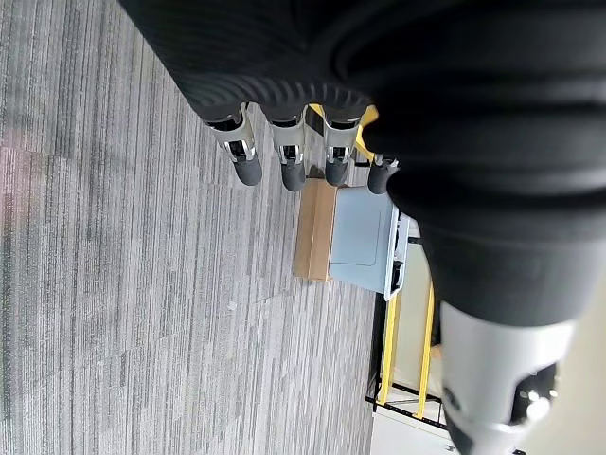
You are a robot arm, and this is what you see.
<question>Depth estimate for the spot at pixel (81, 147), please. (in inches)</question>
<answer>19.0 inches</answer>
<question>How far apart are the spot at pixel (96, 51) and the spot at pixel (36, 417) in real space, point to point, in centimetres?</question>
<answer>60.3 centimetres</answer>
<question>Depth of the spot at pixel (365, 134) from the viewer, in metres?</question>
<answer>0.069 metres</answer>
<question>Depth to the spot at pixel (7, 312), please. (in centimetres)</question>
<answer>42.8 centimetres</answer>
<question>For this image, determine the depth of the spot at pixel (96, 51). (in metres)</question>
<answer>0.481 metres</answer>
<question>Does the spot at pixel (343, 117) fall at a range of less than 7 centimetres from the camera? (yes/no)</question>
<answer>no</answer>
